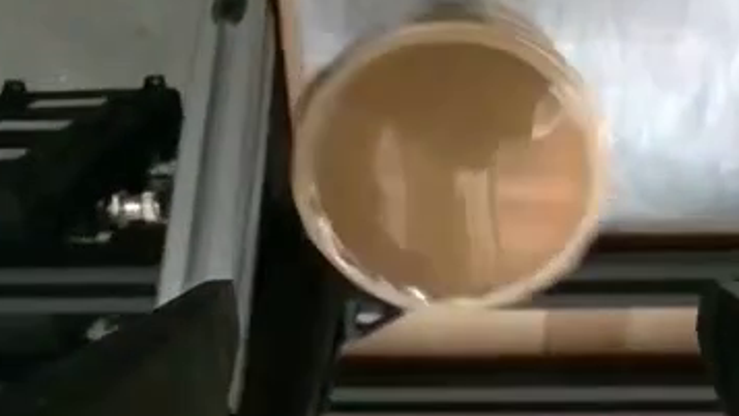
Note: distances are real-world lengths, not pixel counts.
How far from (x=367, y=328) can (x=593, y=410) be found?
100 mm

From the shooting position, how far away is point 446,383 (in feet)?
0.932

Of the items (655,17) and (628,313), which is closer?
(655,17)

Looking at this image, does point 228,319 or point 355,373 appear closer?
point 228,319

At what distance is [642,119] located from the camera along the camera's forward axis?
0.763ft

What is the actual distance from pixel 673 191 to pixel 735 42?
0.056m

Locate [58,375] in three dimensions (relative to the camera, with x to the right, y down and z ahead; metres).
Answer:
(-0.033, 0.018, 0.074)

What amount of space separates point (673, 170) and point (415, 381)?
0.134 meters

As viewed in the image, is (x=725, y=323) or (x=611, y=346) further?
(x=611, y=346)

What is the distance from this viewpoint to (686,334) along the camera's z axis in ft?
0.868

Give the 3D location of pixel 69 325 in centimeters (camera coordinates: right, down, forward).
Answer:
(-13.1, 5.2, 30.3)

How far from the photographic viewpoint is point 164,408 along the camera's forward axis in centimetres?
8.4

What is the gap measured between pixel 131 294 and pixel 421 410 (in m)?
0.132

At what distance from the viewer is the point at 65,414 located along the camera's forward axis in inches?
2.63

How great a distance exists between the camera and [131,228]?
313 mm

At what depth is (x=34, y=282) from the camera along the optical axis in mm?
295

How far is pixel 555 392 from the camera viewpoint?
0.276 meters

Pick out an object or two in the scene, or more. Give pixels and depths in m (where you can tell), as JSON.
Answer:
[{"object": "black frame rail", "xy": [255, 65], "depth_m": 0.230}, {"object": "tan-lidded jar", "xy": [448, 158]}]
